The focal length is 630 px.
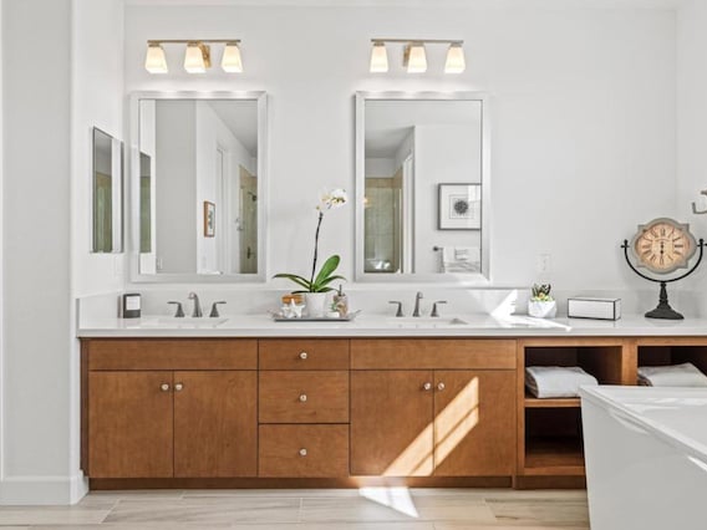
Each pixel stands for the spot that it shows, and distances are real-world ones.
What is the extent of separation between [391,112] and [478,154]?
1.76ft

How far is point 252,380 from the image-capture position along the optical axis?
289 cm

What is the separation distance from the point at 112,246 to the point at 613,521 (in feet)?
8.50

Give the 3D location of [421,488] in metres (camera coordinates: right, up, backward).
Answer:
(0.32, -1.05, -3.00)

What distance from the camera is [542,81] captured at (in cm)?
357

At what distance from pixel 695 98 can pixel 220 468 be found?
10.1 ft

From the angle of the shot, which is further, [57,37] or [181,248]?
[181,248]

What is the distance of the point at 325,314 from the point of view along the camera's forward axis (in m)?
3.30

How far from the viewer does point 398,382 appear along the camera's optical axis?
2.92m

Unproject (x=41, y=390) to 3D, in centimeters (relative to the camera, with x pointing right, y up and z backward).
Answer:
(-139, -56, -279)

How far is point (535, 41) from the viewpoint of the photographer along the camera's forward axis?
3.57 m

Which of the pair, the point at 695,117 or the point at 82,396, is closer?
the point at 82,396

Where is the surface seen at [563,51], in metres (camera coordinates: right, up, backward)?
(1.17, 1.19, -3.57)

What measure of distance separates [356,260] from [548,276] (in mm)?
1073

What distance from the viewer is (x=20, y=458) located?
279 centimetres

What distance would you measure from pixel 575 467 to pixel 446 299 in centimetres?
106

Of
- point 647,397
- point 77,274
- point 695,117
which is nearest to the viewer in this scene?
point 647,397

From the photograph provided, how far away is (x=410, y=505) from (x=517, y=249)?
5.01 ft

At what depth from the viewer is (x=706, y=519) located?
1.65 m

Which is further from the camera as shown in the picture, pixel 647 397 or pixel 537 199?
pixel 537 199

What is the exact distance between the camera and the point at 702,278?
133 inches

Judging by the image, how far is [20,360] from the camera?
279 cm

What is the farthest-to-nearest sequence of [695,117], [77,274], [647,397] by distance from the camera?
[695,117] → [77,274] → [647,397]
